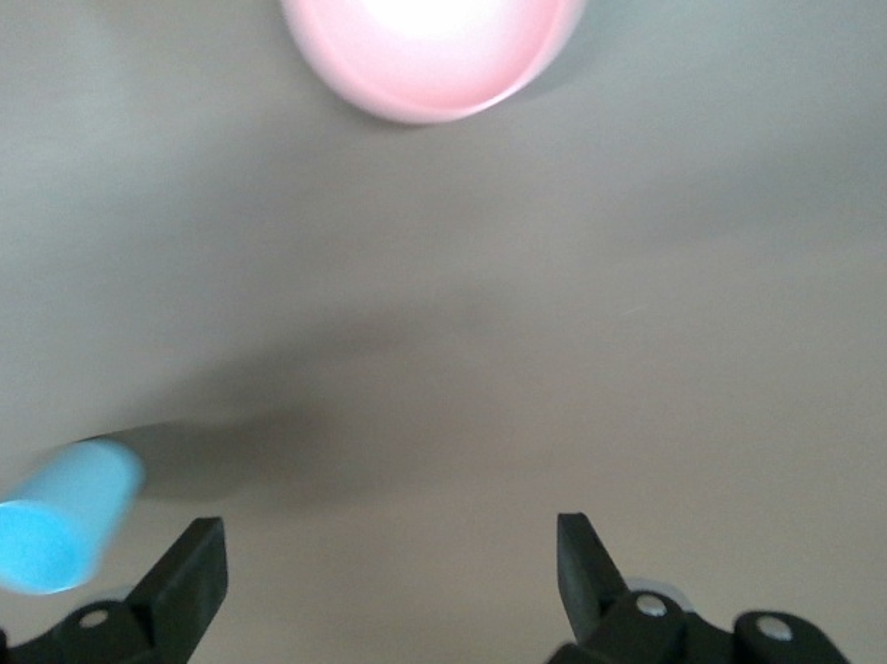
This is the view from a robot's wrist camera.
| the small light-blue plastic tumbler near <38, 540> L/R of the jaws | left |
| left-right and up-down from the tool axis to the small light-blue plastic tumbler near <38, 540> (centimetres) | 24.1 to the left and 10.7 down |
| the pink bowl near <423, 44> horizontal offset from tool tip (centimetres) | 0.8 to the right |
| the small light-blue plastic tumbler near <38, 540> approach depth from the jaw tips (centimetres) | 18.7 |
